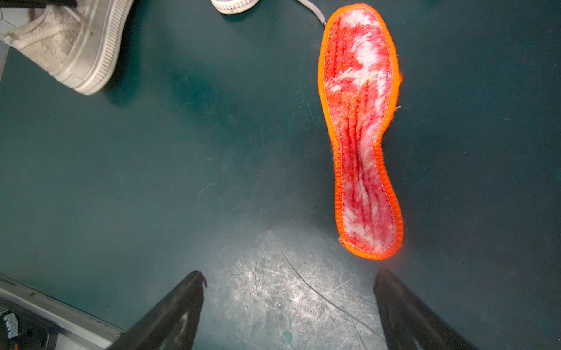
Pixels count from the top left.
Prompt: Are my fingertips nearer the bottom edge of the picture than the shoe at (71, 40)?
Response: Yes.

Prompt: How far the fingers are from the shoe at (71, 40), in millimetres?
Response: 400 millimetres.

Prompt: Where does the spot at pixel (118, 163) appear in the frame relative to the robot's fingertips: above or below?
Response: Above.

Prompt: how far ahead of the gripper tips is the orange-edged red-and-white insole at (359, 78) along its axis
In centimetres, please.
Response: 15.3 centimetres.

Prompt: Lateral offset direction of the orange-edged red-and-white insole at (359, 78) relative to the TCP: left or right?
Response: Right.

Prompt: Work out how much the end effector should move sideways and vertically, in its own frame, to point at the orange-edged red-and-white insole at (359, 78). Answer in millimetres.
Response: 70 millimetres to the right, 79 millimetres up.

